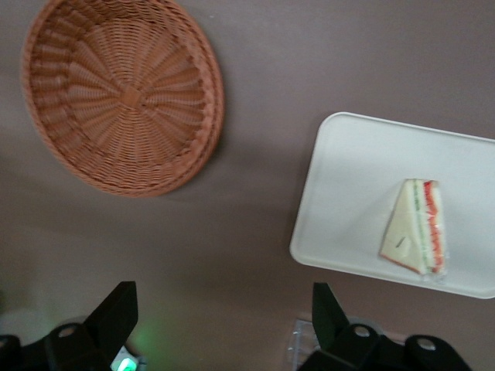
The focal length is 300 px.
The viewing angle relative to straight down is 20°.
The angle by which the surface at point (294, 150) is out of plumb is 90°.
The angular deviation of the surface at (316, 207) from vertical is 89°.
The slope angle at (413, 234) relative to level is 76°.
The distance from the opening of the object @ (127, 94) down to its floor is 4.2 cm.
